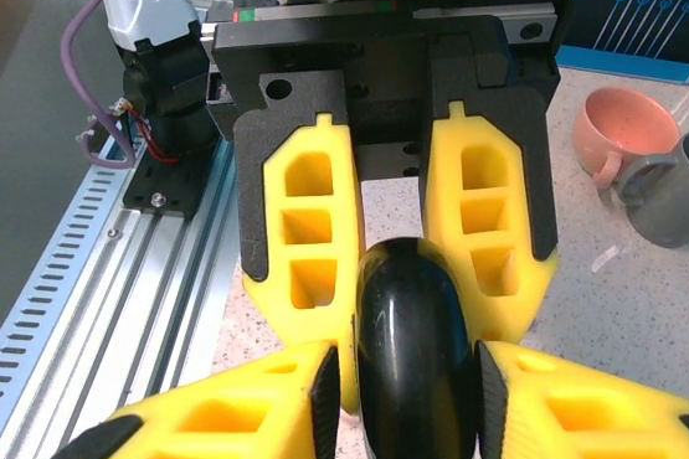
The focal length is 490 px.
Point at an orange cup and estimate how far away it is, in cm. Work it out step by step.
Position in the image: (622, 127)
Endpoints: (576, 153), (661, 104)
Apparent span = sqrt((661 - 576)**2 + (153 - 104)**2) = 98 px
Real span ~ 12.2 cm
Depth = focal length * real span / apparent span = 490 * 12.2 / 98 = 61.0 cm
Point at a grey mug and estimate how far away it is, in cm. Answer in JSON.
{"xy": [674, 191], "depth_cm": 49.9}
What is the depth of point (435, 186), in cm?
11.3
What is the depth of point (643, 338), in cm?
47.8
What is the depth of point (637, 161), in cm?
50.6
